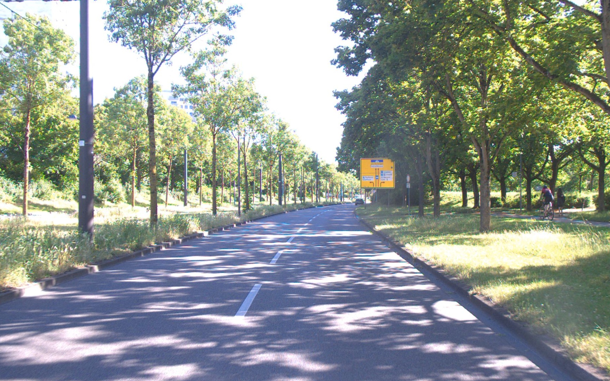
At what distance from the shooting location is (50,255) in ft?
33.5

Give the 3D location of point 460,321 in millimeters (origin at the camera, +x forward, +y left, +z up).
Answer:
(7014, -1926, -1554)

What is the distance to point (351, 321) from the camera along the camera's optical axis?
7018mm

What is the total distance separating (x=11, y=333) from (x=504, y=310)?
18.8 ft

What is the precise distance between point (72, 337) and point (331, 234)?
1769 centimetres

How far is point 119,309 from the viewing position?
7694mm

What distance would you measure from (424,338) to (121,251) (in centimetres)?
904

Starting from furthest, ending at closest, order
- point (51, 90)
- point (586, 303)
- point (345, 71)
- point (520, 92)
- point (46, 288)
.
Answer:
1. point (51, 90)
2. point (345, 71)
3. point (520, 92)
4. point (46, 288)
5. point (586, 303)

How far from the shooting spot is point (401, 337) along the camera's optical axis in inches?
249

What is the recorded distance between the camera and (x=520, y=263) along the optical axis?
1131 centimetres

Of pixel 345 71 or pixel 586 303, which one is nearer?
pixel 586 303

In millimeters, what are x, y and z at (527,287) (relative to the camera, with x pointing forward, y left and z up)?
(8265, -3252, -1356)

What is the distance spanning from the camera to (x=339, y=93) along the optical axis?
101 feet

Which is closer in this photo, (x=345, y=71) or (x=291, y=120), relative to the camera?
(x=345, y=71)

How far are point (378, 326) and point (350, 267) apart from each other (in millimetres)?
5438

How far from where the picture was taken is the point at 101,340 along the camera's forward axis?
605cm

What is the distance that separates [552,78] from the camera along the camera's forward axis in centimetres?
1199

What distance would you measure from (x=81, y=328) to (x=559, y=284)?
6796mm

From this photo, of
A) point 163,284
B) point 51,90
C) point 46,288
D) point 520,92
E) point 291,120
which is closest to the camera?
point 46,288

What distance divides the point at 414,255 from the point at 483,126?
8.35 m

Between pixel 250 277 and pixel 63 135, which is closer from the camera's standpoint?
pixel 250 277

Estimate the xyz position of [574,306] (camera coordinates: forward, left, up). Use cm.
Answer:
(685, -327, -134)

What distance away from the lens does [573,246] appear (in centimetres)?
1309
